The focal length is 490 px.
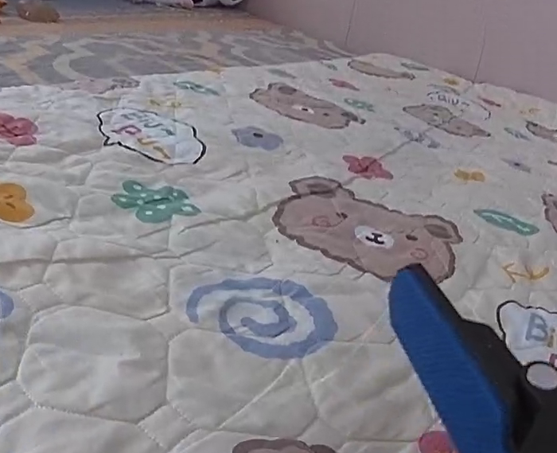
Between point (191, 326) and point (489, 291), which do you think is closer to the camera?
point (191, 326)

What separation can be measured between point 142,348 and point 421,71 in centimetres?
162.7

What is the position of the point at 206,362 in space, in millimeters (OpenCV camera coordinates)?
(-47, 96, 331)

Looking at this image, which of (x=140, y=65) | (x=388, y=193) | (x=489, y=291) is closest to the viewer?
(x=489, y=291)

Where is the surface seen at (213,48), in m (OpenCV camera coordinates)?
(-0.195, -0.548, 1.440)

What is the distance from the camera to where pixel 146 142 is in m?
0.64

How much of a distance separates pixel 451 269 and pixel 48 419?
0.43m

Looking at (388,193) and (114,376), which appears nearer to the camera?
(114,376)

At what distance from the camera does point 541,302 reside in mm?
510

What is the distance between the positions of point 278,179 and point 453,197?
0.28m

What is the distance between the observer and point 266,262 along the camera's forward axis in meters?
0.47

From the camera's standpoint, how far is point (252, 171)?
64.4cm

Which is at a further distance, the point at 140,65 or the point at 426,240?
the point at 140,65

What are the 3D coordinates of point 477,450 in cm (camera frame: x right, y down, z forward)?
(3.8, 4.3, 8.0)

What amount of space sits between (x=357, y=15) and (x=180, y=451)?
6.582ft

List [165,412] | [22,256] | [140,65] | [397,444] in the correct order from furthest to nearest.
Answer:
[140,65], [22,256], [397,444], [165,412]

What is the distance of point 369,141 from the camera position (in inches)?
34.29

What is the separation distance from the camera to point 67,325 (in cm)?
31.6

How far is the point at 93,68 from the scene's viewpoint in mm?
983

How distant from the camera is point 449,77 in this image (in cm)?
168.5

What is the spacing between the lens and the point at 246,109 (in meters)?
0.88

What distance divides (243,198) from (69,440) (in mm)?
369

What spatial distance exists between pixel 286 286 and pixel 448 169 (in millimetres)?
518
